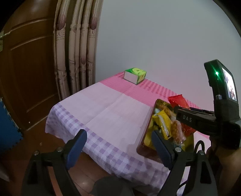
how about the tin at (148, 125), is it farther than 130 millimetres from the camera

yes

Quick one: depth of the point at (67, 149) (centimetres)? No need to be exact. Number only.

7

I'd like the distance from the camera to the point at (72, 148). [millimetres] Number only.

71

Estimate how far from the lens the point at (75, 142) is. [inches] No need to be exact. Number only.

3

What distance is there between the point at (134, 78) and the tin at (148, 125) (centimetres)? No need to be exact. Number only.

35

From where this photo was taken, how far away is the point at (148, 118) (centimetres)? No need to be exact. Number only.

34

